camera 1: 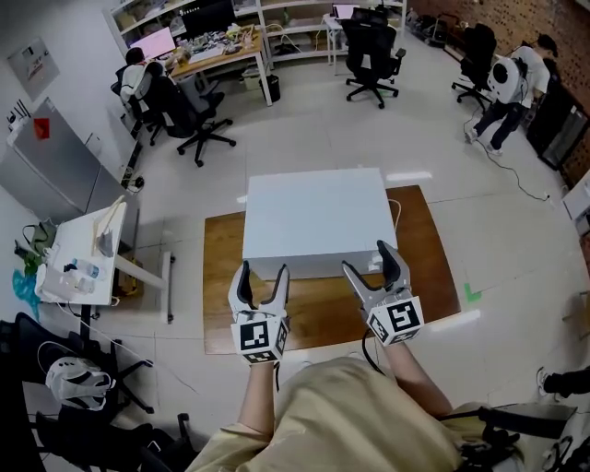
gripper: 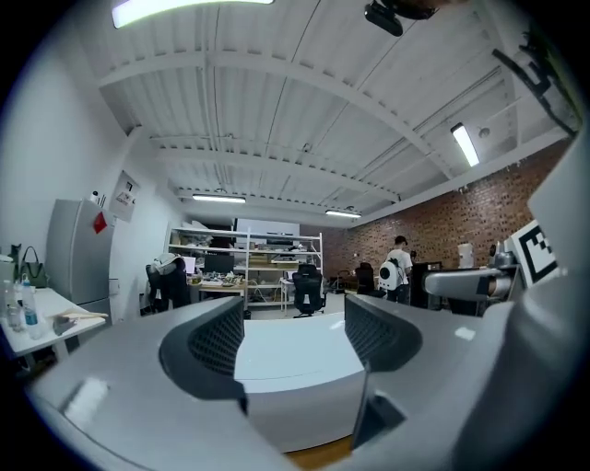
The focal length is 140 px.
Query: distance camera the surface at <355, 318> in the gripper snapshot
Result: about 7.5 centimeters
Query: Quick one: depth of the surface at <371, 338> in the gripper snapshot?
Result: about 5.5 centimeters
